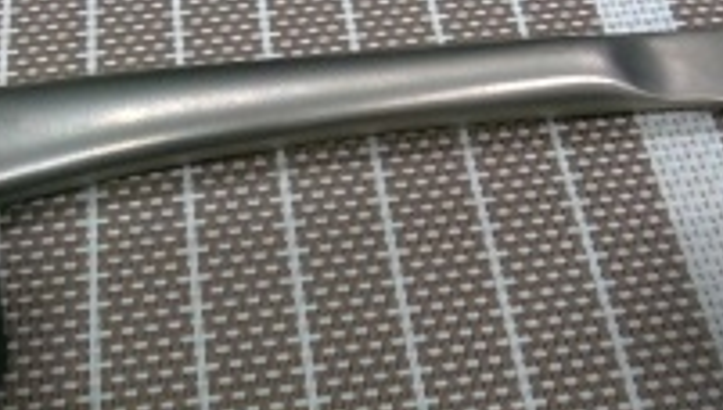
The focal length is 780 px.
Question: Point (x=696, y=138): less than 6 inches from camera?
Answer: Yes

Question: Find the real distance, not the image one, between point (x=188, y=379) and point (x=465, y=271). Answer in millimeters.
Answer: 37 millimeters

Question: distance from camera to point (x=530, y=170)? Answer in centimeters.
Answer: 10.8 centimeters

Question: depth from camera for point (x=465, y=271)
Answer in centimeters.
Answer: 10.2 centimeters

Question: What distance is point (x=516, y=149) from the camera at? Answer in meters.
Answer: 0.110 meters

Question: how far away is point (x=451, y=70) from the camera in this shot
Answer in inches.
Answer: 4.2 inches

